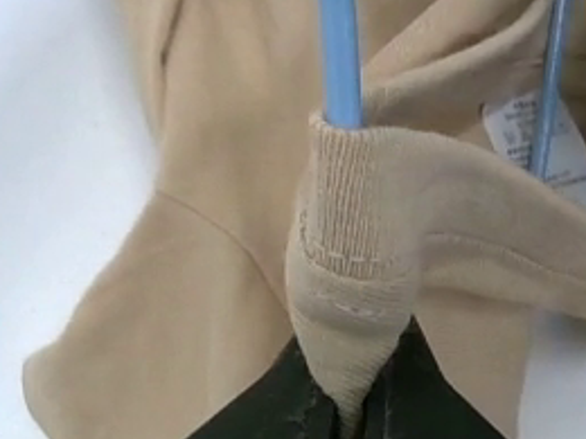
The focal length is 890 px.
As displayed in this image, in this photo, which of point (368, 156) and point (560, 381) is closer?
point (368, 156)

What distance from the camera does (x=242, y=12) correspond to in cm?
22.4

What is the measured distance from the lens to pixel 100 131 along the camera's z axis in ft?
0.972

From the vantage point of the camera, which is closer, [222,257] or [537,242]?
[537,242]

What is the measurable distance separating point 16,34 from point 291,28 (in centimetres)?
12.9

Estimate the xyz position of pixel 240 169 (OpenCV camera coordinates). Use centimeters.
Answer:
(-1.2, -1.2, 22.0)

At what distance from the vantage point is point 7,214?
0.303 m

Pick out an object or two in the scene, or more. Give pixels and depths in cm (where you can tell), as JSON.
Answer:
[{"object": "t-shirt", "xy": [354, 237], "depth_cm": 10.3}, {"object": "white neck label", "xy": [573, 163], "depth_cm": 20.3}, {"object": "light-blue wire hanger", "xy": [330, 12]}]

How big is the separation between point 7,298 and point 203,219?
0.358ft

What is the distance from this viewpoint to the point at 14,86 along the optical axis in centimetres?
30.3

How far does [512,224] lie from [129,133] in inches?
6.95

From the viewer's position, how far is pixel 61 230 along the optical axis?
0.299 metres

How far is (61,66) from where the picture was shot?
0.982 feet

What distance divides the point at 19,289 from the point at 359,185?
0.222 metres

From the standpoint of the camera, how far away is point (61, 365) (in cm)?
24.3

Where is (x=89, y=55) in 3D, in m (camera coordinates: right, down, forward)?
(-0.065, -0.054, 0.297)

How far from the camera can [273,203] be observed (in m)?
0.219

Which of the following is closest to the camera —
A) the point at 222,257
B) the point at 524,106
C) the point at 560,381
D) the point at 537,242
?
the point at 537,242
